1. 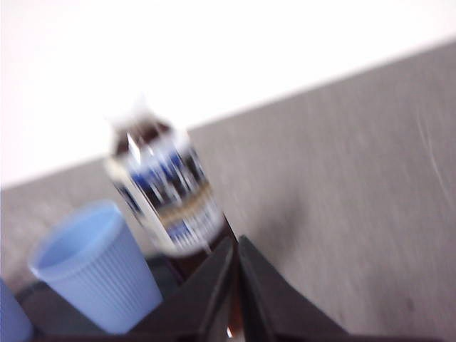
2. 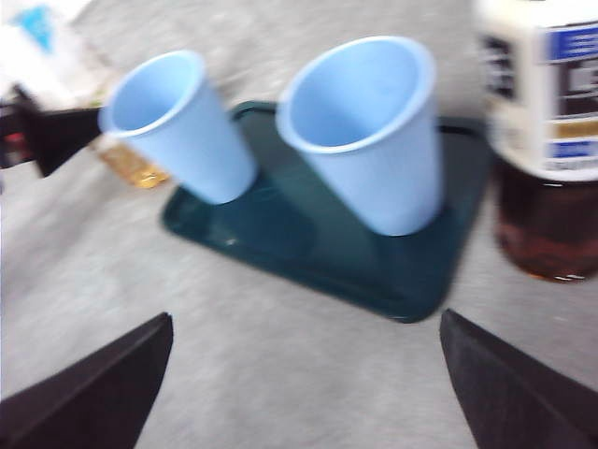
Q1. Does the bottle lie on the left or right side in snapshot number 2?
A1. Right

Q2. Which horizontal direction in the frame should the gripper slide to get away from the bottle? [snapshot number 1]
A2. Right

